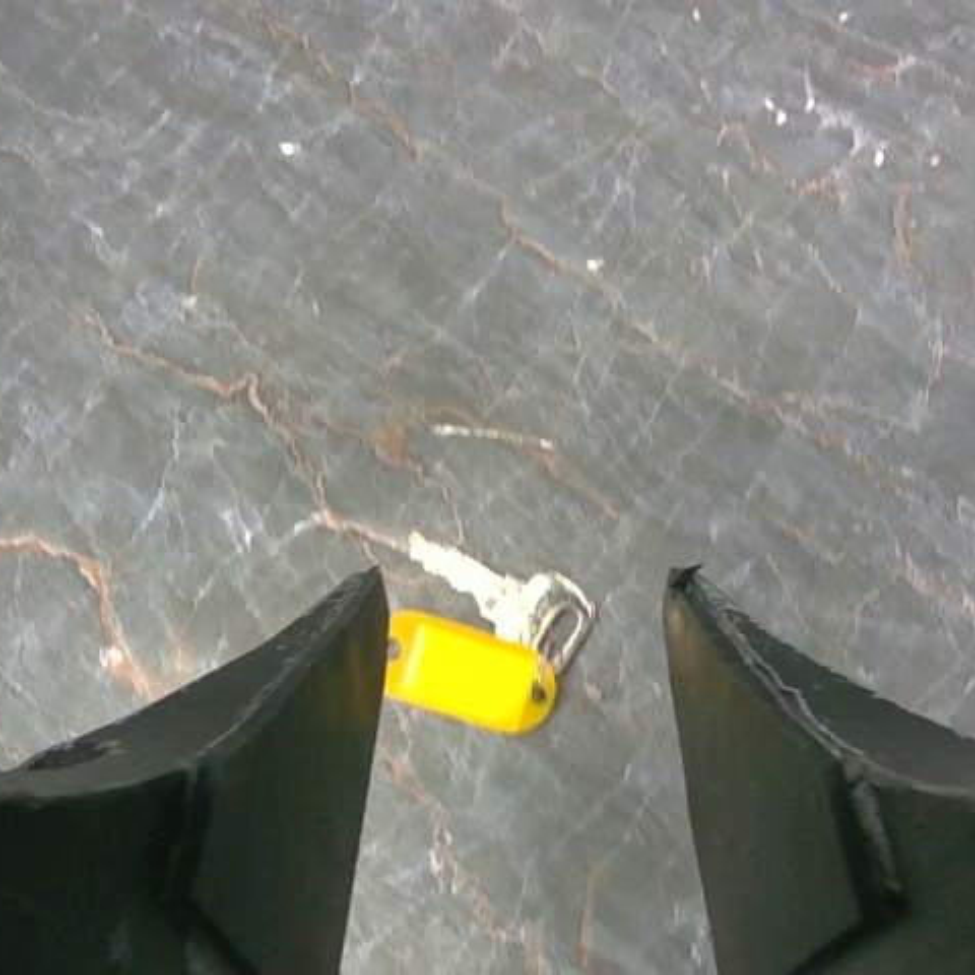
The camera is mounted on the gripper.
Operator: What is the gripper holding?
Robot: The gripper is open and doesn't appear to be holding anything.
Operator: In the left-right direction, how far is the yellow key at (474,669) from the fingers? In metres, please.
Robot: left by 0.013 meters
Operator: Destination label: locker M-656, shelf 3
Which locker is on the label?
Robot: The label says locker M-656.
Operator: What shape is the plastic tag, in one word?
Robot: Rectangular
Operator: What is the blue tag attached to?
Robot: The tag is yellow, attached to a key.
